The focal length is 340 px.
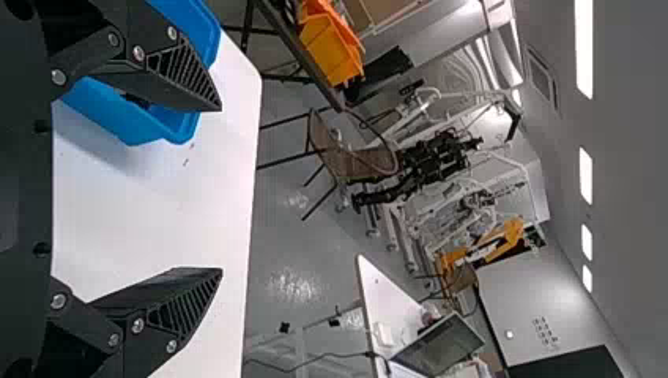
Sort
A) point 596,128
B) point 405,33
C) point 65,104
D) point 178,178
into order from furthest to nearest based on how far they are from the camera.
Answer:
point 405,33, point 596,128, point 178,178, point 65,104

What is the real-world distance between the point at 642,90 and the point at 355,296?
10.252 feet

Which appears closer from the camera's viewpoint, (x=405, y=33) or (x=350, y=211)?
(x=350, y=211)

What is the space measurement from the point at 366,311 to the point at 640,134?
3.80 m

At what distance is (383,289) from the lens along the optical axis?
1.20 metres

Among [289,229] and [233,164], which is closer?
[233,164]

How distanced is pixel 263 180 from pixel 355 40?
1103 mm

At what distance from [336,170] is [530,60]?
13.861 feet

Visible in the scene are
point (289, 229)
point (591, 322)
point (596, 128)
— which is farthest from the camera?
point (591, 322)

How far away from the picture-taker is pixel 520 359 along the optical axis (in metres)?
6.79

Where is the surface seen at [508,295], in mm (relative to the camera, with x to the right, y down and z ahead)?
(3644, 2321, 7316)

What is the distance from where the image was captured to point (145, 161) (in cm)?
42.5

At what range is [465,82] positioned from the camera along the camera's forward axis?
540.8 centimetres

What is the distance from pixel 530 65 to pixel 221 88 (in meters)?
5.47

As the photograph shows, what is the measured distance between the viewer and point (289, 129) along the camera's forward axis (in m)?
2.90

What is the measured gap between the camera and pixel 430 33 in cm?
515.9

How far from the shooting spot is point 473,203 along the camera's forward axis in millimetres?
4048

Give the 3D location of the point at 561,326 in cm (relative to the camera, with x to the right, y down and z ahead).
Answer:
(443.8, 277.6, 674.7)

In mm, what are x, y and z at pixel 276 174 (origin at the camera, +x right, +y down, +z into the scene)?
(-437, -96, 2409)

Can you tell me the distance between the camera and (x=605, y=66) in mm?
3346

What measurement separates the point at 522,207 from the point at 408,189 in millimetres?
3812

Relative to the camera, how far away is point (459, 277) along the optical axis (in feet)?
13.95

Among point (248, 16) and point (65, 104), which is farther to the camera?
point (248, 16)
